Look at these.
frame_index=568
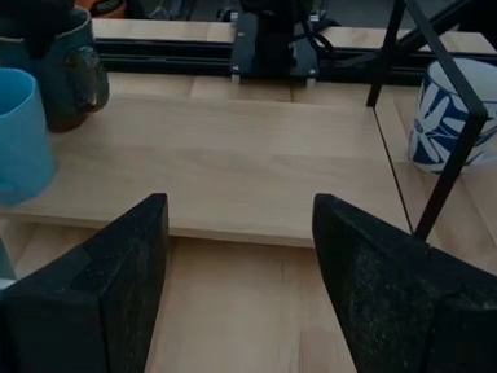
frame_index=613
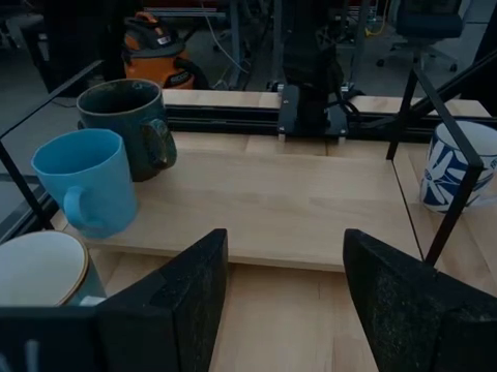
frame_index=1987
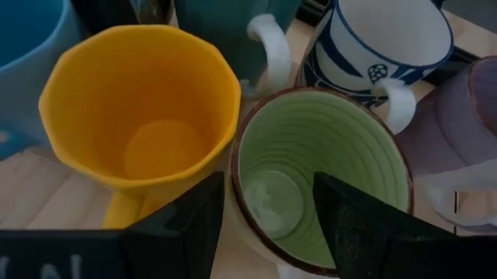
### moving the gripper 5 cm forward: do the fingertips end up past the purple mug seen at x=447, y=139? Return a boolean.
False

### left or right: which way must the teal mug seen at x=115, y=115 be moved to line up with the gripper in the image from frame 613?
Right.

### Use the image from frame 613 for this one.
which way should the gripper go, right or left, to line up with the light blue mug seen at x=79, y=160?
Left.

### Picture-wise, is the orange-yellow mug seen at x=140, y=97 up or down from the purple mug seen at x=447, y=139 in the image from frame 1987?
Up.

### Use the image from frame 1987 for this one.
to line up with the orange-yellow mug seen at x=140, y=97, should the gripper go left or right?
Left.

